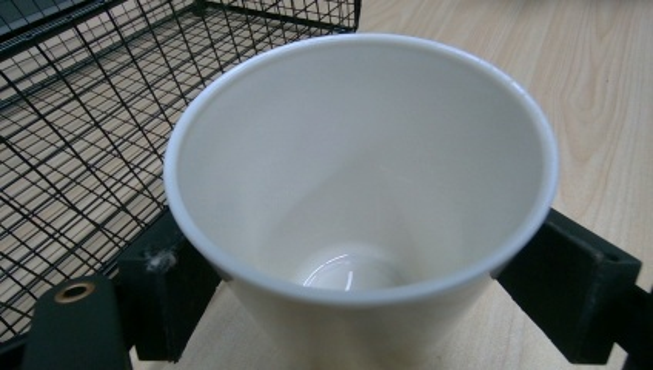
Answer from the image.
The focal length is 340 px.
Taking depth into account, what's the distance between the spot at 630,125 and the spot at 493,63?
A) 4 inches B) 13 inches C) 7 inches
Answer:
A
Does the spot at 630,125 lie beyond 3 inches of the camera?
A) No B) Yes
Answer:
B
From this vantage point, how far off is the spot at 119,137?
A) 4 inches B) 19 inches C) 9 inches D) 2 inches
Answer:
C
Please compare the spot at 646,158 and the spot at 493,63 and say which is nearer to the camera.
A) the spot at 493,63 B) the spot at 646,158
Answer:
B
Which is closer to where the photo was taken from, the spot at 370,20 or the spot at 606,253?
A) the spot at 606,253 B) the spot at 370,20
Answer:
A
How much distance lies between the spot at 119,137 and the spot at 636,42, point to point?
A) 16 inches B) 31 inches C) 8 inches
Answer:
A
